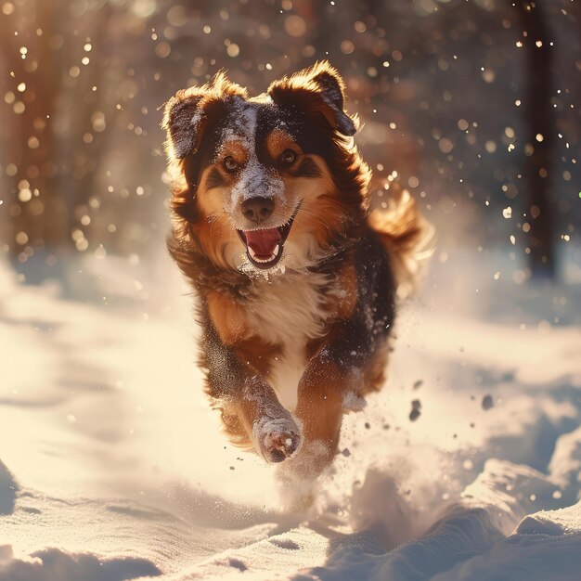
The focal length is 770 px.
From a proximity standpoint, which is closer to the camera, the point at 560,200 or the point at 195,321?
the point at 195,321

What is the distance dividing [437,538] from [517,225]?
9510mm

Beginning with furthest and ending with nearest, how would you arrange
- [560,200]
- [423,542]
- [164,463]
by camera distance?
1. [560,200]
2. [164,463]
3. [423,542]

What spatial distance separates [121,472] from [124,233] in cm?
997

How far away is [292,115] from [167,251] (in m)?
0.97

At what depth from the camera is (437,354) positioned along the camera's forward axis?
6613mm

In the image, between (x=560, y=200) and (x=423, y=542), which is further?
(x=560, y=200)

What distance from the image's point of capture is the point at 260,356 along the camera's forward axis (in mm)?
3641

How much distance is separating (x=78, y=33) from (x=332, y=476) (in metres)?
9.07

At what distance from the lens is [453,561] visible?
3.03 meters

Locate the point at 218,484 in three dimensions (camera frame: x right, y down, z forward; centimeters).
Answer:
(-42, 113, 447)

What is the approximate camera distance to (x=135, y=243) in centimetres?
1352

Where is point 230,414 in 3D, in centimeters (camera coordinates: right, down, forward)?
(-29, 61, 377)

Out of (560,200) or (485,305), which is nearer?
(485,305)

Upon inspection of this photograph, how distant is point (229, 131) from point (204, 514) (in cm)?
210

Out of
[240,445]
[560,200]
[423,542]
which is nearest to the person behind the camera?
[423,542]

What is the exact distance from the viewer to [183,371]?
6.00 meters

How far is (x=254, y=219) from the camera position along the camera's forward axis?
3.12 m

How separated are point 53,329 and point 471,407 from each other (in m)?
4.96

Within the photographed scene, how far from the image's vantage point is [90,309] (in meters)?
9.95

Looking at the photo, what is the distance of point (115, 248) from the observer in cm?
1398

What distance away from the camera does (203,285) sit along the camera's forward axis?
3654mm

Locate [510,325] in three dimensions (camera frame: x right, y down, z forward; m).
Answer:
(2.33, 0.37, 8.09)
